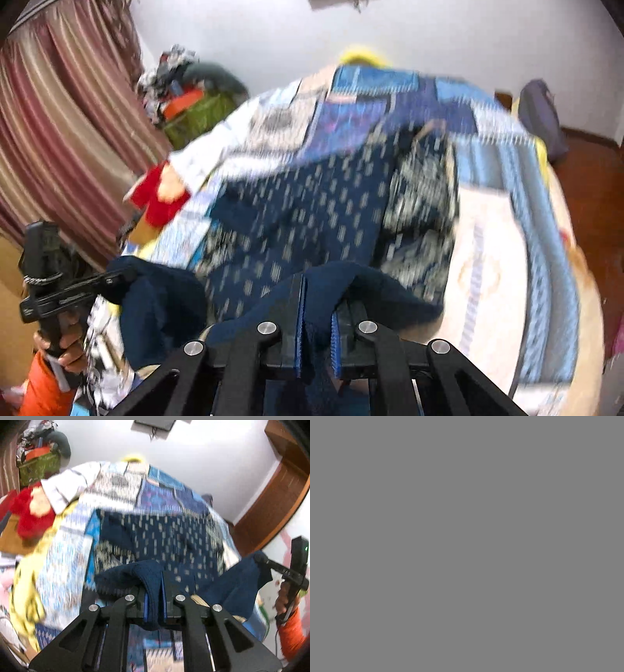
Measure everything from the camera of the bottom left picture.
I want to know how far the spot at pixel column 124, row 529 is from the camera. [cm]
Roughly 35.7 cm from the viewpoint.

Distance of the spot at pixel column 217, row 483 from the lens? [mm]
Roughly 1432 mm from the viewpoint.

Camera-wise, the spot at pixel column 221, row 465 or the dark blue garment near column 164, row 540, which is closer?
the dark blue garment near column 164, row 540

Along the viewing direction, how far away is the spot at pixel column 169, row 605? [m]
Its depth is about 0.069 m.

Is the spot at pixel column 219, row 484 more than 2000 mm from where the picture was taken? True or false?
False

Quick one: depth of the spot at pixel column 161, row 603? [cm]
Depth: 7.9 cm.

